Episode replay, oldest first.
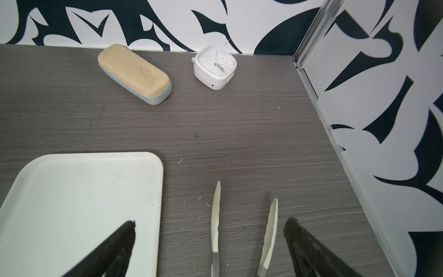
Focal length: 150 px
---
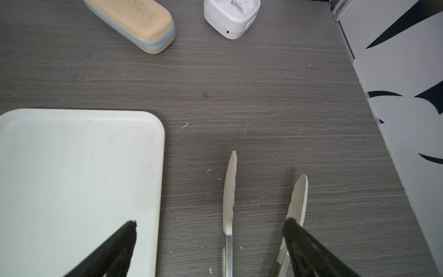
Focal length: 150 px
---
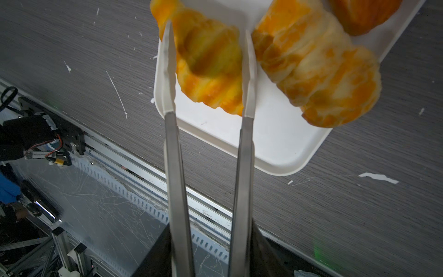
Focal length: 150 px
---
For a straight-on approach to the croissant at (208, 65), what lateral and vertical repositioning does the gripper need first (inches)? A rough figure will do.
left: 0 inches; up: 3 inches

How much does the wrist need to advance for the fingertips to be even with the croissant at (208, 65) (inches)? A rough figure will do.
4 inches

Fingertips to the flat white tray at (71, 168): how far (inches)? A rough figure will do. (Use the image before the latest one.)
8 inches

